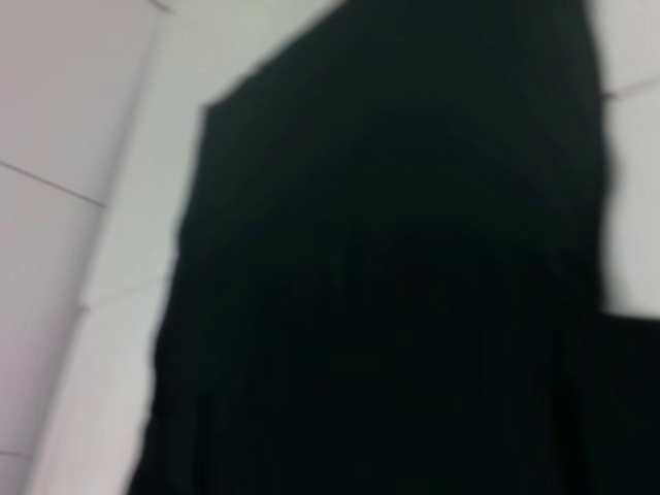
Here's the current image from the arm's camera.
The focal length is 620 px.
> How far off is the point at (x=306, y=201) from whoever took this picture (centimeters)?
60.1 cm
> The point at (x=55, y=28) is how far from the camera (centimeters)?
96.2 cm
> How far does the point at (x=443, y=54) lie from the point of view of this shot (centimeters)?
52.7 cm
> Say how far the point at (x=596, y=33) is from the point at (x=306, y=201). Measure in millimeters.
287 mm
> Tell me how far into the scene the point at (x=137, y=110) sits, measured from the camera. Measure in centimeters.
104.6 cm
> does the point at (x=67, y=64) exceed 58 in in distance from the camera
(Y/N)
N
